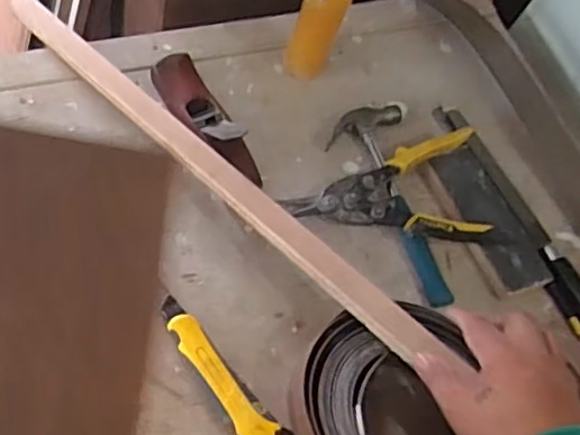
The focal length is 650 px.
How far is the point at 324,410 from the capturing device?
594 mm

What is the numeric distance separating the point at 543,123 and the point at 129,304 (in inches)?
31.77

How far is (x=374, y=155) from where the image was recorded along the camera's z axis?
2.629ft

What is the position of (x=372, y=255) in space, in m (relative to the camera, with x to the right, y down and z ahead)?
(0.081, 0.042, 0.741)

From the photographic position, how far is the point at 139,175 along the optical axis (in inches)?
5.78

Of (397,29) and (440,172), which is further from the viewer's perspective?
(397,29)

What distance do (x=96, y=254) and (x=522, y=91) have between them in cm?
81.7

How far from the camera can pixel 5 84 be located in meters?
0.726

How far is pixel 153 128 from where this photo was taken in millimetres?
710

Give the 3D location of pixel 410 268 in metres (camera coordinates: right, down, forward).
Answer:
(0.121, 0.055, 0.747)

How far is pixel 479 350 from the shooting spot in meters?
0.535

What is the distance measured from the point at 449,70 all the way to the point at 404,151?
17.3 centimetres

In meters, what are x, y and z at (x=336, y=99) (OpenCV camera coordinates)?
(0.049, -0.145, 0.846)

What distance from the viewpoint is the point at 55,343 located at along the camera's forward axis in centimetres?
13.8

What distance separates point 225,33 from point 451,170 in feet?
1.057

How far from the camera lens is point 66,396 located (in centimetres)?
13.9

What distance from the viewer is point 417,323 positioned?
612 mm

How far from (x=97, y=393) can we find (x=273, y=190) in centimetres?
60.7

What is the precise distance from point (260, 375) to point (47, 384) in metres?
0.527
